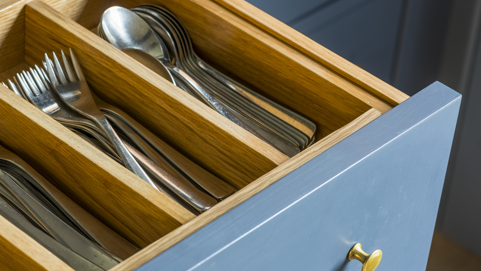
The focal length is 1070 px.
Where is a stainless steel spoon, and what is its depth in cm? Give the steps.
Pixel: (151, 44)
Opposite edges: (105, 11), (276, 148)
Span in pixels = √((276 − 105)² + (148 − 11)²) = 219 px
Real span ≈ 16.4 cm
Distance from the camera = focal length × real span / span in pixels = 1070 × 16.4 / 219 = 80.1 cm
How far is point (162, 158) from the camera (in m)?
0.722
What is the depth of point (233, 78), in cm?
79.3
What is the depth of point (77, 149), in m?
0.674
